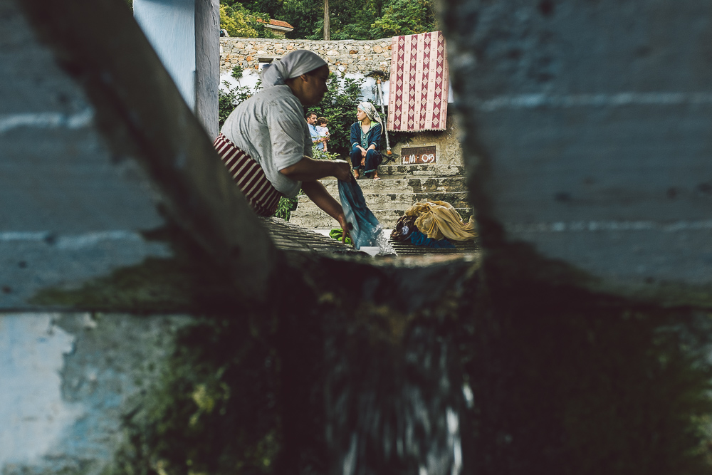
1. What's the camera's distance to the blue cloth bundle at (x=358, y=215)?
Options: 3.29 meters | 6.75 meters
3.29 meters
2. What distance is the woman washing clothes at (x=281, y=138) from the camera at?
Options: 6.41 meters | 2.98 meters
2.98 meters
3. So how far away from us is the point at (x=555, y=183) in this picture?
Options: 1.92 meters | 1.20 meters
1.92 meters
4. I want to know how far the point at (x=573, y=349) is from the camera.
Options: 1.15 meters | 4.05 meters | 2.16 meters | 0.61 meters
2.16 meters
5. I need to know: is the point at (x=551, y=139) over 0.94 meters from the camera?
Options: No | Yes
Yes
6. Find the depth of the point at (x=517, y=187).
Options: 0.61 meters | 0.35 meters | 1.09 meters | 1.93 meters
1.93 meters
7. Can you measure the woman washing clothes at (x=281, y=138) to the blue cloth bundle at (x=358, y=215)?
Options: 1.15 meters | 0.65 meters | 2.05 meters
0.65 meters
